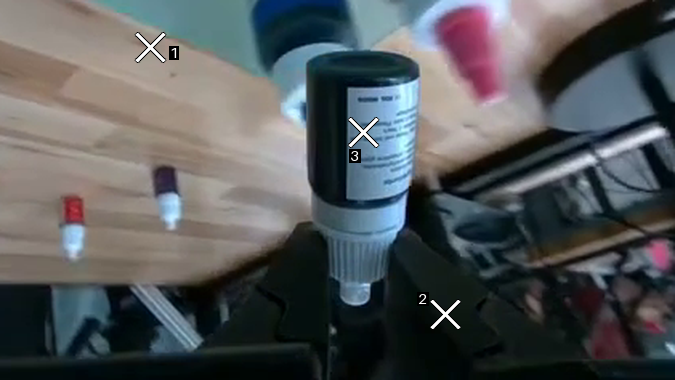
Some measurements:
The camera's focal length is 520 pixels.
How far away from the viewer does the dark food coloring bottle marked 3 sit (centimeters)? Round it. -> 8 cm
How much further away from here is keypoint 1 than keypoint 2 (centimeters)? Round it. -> 19 cm
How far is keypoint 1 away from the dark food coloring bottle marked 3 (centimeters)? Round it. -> 22 cm
